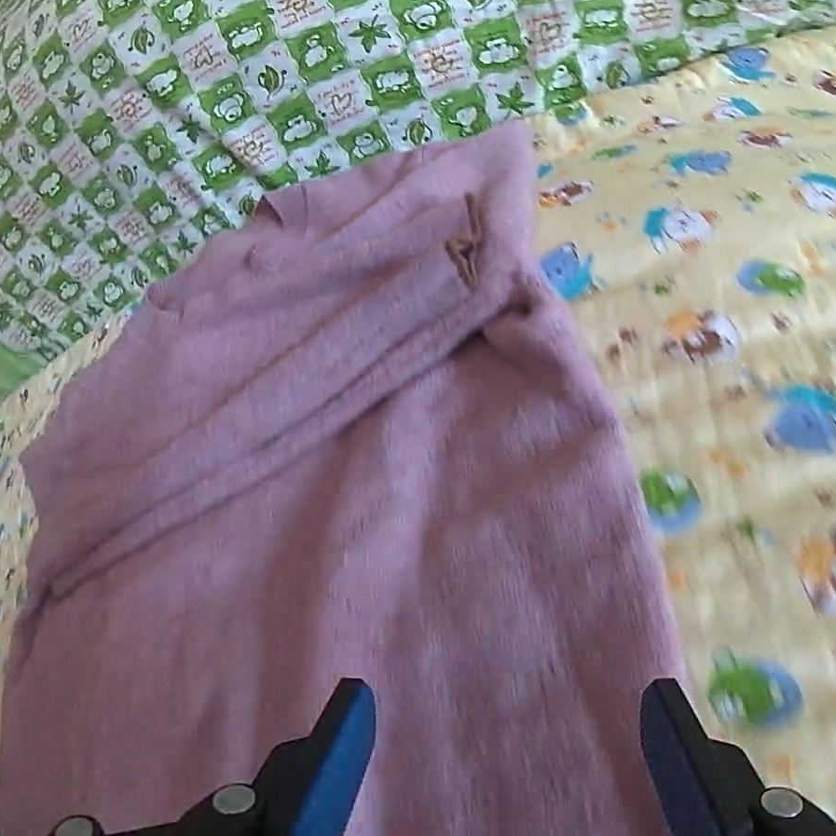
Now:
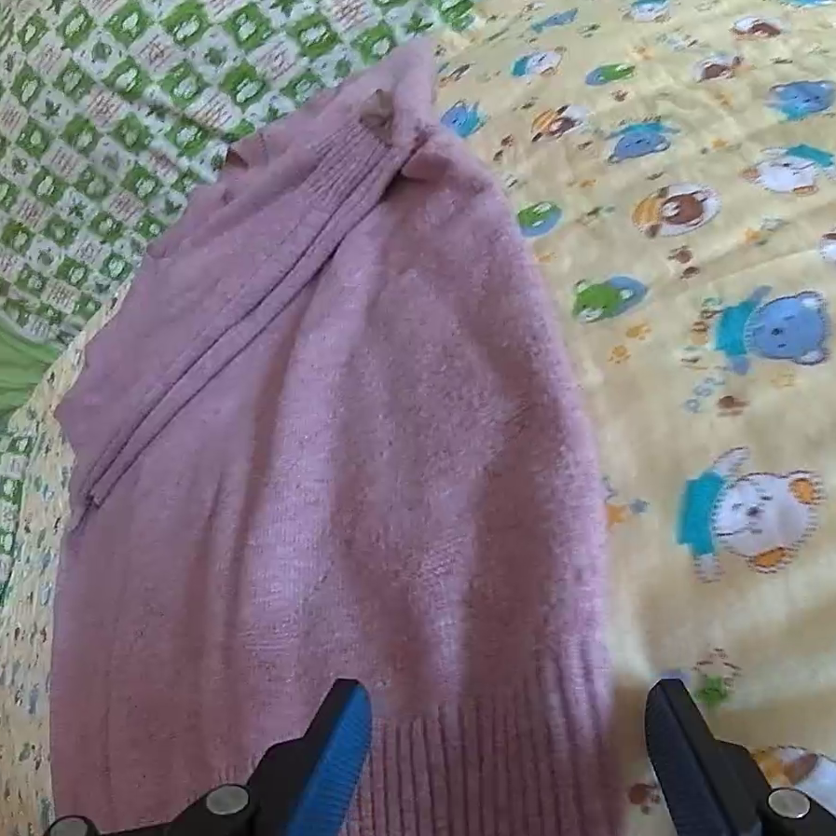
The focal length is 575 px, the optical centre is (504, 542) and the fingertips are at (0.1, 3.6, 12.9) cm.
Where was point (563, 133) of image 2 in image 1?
[706, 357]
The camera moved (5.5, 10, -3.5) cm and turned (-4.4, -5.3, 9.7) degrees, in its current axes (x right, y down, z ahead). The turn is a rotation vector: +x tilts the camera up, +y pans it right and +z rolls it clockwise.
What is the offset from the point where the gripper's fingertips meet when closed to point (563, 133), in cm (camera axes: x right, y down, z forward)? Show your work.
In image 1: (706, 357)
Lens distortion: large, but it has little effect on this depth
Without the rotation = (706, 357) rotated by (4.4, 5.3, -9.7) degrees = (734, 261)
Disparity in x = 734 − 563 = 171 px
Pixels from centre = 734 − 504 = 230 px
Depth = (focal length × move right − pixels from centre × move ahead) ÷ disparity = (575 × 5.5 − 230 × (-3.5)) ÷ 171 = (3162.5 − (-805)) ÷ 171 = 3967.5 ÷ 171 = 23.2 cm
Right of the camera ≈ 2.9 cm
Down from the camera ≈ -20.3 cm
From the fingertips = (right, down, depth) − fingertips = (2.9, -20.3, 23.2) − (0.1, 3.6, 12.9) = (2.8, -23.9, 10.3) cm
Is that point where the fingertips would close? no
